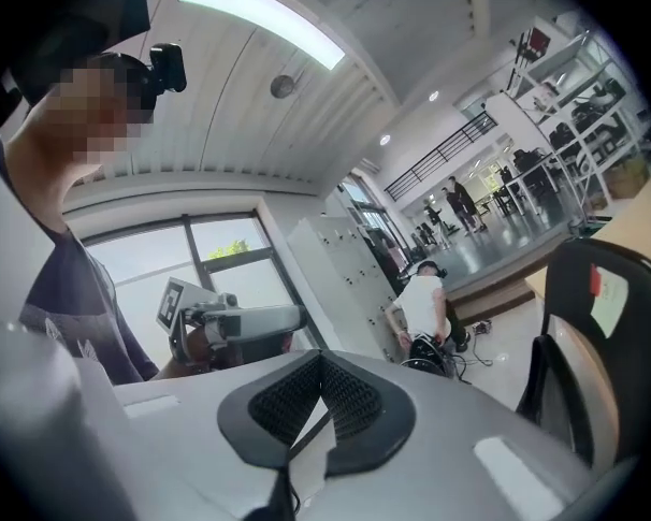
point (345, 292) further than 200 centimeters from cam
A: No
B: Yes
A
I want to know how far point (350, 128) is from the camera.
A: 196 centimeters
B: 130 centimeters
A
What's the z-distance of point (265, 240) from the camera?
A: 202 centimeters
B: 393 centimeters
A
